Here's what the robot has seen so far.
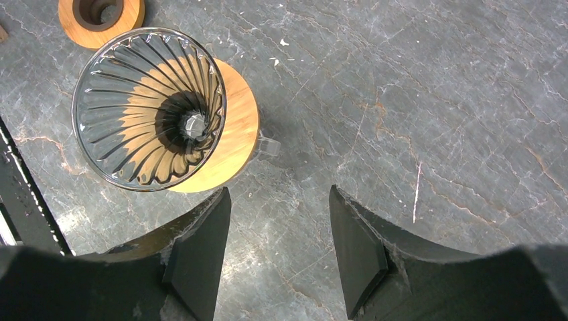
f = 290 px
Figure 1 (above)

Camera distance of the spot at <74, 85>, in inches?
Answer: 14.1 in
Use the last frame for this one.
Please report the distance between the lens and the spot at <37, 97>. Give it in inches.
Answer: 14.2 in
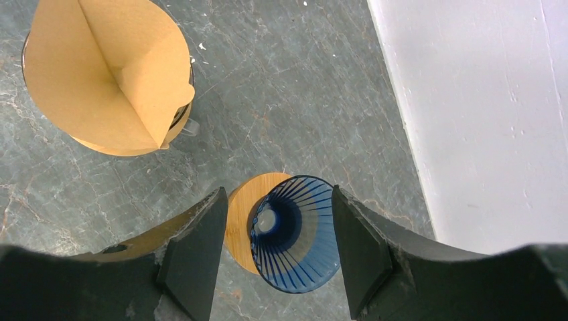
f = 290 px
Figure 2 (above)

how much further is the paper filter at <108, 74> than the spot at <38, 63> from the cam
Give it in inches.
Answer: 3.1 in
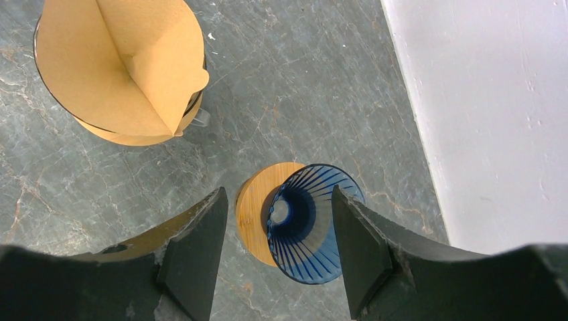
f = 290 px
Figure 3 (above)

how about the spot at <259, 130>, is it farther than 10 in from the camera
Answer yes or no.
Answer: yes
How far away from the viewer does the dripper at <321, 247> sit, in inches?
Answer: 10.7 in
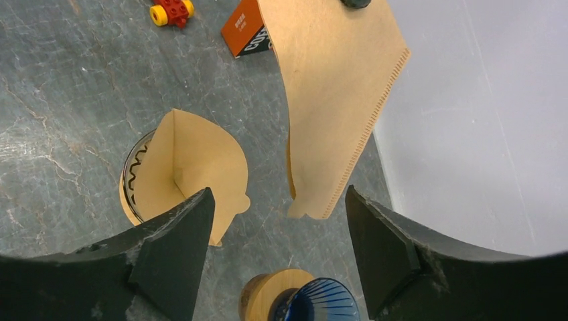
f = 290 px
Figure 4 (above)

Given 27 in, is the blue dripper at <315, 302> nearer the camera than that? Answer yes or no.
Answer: yes
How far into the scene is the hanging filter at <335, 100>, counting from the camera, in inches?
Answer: 5.0 in
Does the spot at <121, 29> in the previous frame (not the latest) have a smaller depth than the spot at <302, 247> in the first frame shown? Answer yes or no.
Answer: yes
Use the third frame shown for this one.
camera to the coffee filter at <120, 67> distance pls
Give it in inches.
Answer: 9.7 in
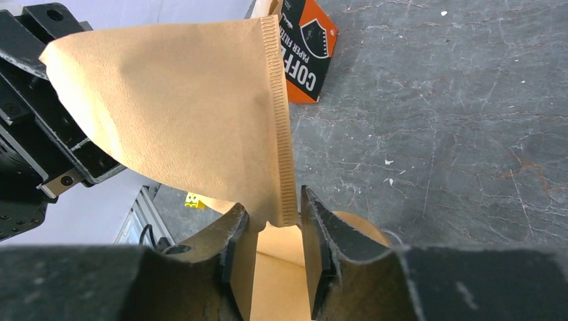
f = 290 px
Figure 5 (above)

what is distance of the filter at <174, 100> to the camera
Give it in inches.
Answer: 5.4 in
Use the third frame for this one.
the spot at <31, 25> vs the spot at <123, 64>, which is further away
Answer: the spot at <31, 25>
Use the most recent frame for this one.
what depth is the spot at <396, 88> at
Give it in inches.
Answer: 14.9 in
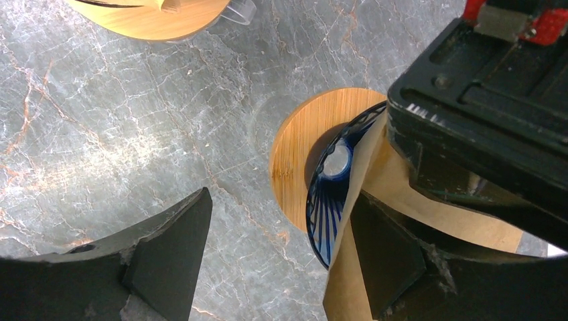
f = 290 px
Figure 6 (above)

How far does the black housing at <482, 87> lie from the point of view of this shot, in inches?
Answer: 2.5 in
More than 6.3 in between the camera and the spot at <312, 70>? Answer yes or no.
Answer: yes
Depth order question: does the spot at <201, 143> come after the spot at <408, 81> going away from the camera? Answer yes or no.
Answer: yes
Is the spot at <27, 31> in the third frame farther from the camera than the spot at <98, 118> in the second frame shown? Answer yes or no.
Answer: yes
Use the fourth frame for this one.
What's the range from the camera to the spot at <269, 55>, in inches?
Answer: 21.6 in
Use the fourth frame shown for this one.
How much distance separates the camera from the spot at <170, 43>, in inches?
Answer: 17.7 in
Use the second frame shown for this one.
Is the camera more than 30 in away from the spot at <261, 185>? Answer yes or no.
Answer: no
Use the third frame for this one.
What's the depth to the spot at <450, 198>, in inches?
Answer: 24.0 in
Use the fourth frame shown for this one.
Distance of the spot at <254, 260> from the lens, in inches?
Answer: 17.9 in
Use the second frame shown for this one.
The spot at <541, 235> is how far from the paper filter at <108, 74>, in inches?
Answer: 26.2 in
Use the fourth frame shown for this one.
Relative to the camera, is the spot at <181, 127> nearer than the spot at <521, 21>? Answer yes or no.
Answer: yes
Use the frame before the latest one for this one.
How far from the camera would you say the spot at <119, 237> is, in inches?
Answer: 31.7 in
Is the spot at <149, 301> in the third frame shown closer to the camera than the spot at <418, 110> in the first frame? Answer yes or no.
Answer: yes
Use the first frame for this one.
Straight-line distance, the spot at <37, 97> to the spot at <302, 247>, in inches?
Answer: 14.8 in
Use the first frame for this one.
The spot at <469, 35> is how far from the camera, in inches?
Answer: 12.9 in
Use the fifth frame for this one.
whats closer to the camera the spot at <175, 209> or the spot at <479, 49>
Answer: the spot at <479, 49>
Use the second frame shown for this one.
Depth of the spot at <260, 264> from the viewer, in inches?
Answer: 9.2 in
